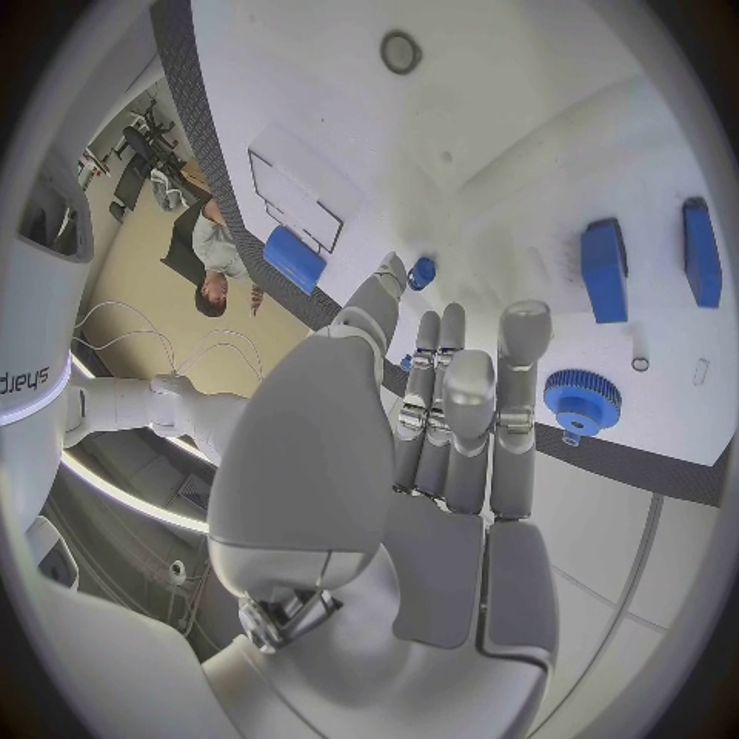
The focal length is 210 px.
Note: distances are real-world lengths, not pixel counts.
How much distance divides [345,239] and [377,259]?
0.029m

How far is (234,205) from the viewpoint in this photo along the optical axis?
20.2 cm

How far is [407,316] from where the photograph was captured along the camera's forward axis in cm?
17.8

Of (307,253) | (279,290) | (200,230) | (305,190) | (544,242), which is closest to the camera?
(544,242)

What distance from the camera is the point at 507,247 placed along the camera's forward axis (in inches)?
3.00

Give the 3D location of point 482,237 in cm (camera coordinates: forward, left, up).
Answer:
(8.2, -5.0, 4.9)

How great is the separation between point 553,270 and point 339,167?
0.113 m

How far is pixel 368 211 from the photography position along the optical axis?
113 millimetres

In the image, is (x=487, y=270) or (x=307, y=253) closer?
(x=487, y=270)

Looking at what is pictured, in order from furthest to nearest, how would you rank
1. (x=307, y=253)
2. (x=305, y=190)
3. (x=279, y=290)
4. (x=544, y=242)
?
(x=279, y=290) → (x=307, y=253) → (x=305, y=190) → (x=544, y=242)

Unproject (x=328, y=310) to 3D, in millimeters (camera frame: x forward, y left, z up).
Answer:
(363, 79, 86)

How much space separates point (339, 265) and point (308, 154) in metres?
0.104

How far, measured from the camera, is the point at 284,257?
0.567 feet

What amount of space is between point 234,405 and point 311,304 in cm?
20.5

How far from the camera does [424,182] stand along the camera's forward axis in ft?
0.256

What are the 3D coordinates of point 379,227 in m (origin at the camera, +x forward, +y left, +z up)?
(0.119, -0.004, 0.071)

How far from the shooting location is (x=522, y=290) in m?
0.089

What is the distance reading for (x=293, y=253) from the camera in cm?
17.4

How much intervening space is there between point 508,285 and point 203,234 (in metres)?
1.254

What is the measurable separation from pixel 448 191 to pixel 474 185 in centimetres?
1.2

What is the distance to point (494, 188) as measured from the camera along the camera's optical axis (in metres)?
0.060

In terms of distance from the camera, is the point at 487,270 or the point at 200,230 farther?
the point at 200,230

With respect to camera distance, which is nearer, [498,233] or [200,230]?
[498,233]
